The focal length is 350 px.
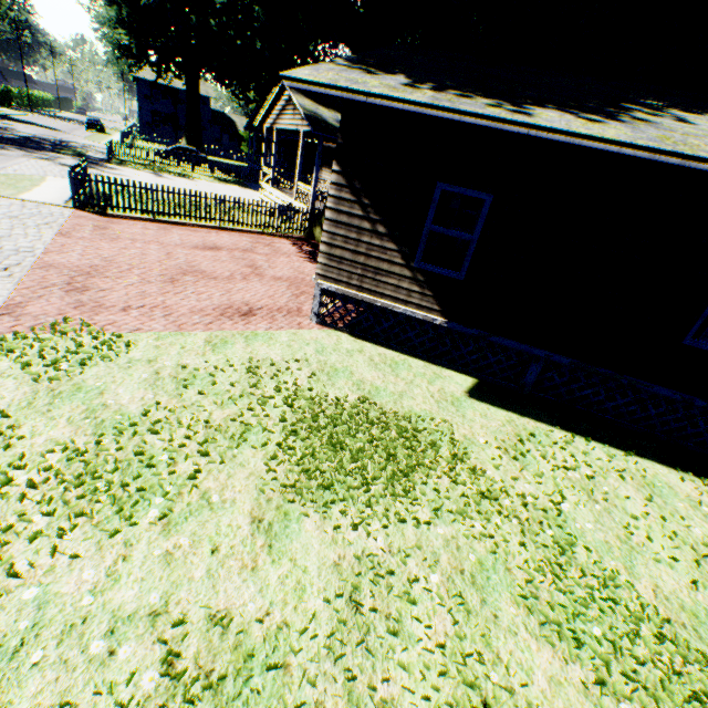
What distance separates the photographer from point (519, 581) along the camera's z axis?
3.83m

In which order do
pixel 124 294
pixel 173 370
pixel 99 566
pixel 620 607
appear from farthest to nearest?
pixel 124 294 > pixel 173 370 > pixel 620 607 > pixel 99 566

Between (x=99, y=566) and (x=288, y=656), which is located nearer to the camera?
(x=288, y=656)

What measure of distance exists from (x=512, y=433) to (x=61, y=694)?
6.22 m

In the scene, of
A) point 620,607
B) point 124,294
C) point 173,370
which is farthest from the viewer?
point 124,294

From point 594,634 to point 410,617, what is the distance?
6.09ft

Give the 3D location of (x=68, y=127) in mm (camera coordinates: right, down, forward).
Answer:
(-37260, -29477, 46125)

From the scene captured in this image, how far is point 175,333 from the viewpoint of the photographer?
6.80m

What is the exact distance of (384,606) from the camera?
3.32 m

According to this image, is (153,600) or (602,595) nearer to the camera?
(153,600)

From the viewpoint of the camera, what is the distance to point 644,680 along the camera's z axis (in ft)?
10.6

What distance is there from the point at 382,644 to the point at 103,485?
3.17 meters

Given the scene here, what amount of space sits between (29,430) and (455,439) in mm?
5675

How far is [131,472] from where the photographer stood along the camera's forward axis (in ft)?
13.0

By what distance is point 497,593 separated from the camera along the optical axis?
3658 millimetres

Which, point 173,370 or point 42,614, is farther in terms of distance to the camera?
point 173,370

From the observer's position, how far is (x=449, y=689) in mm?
2861

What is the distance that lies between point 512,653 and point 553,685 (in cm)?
35

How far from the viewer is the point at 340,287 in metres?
7.95

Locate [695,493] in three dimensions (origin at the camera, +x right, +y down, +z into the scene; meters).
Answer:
(5.61, 2.30, 5.82)

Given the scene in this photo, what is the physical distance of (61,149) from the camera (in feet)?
83.4

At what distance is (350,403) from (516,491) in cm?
277

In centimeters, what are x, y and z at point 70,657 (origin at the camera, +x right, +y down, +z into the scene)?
(-205, 220, 256)
